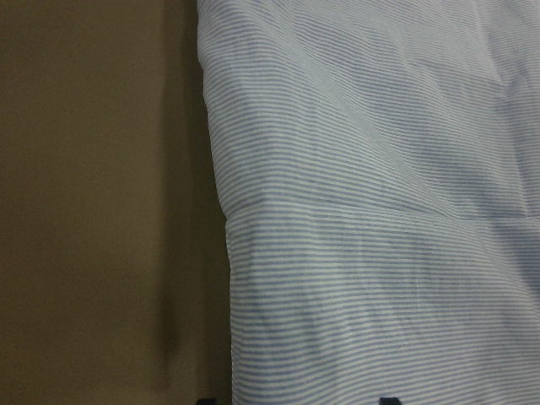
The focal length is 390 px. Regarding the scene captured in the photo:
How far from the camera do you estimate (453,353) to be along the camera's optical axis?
21.9 centimetres

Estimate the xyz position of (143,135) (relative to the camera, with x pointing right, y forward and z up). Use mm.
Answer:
(-62, 194, 34)

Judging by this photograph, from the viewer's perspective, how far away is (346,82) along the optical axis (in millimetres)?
249

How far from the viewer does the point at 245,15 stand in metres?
0.201

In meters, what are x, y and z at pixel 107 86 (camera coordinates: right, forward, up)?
(-0.080, 0.192, 0.058)

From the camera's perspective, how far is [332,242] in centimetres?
18.4

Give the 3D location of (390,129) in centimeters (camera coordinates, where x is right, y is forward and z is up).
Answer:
(7.8, 25.7, 4.9)

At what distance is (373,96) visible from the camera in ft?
0.840

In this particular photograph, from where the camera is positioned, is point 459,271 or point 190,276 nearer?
point 190,276

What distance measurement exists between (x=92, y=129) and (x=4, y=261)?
0.225 feet

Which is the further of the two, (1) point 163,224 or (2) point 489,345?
(2) point 489,345

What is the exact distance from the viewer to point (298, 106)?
19.4cm

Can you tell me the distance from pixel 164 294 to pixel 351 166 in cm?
11.1

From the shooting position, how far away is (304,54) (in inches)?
9.11

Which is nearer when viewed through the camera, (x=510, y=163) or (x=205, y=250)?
(x=205, y=250)

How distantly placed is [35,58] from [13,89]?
0.019 m

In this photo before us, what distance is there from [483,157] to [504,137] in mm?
35

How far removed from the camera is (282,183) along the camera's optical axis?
17.3cm

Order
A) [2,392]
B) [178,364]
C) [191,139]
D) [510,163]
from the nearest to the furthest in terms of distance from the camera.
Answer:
1. [2,392]
2. [178,364]
3. [191,139]
4. [510,163]

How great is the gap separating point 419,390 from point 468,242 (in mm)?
102

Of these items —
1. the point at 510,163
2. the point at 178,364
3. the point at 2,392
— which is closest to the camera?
the point at 2,392

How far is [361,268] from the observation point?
19.4 cm

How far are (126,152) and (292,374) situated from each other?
0.125 m
